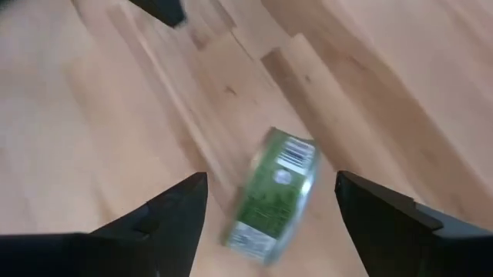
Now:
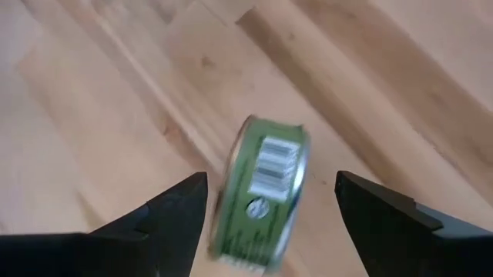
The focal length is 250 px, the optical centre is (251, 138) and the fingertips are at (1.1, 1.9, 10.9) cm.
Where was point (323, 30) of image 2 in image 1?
[337, 78]
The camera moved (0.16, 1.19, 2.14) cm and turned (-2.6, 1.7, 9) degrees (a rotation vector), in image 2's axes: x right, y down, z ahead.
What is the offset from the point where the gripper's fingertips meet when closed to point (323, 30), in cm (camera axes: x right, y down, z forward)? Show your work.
Same point in image 1: (337, 78)
Lens distortion: small
Corrected for the turn = (337, 78) rotated by (2.6, -1.7, -9) degrees = (319, 54)
Disparity in y = 54 − 30 = 24 px
Pixels from centre = 54 − 138 = -84 px
Depth = (focal length × move down − pixels from centre × move ahead) / disparity = (250 × 1.19 − (-84) × 2.14) / 24 = (297.5 − (-179.76)) / 24 = 477.26 / 24 = 19.9 cm
Right of the camera = (x − centre x) × depth / focal length = (323 − 251) × 19.9 / 250 = 5.7 cm
Down from the camera = (y − centre y) × depth / focal length = (30 − 138) × 19.9 / 250 = -8.6 cm
Offset = (right, down, depth) − fingertips = (5.7, -8.6, 19.9) − (1.1, 1.9, 10.9) = (4.6, -10.5, 9.0) cm
Would closing now pinch that exact spot? no
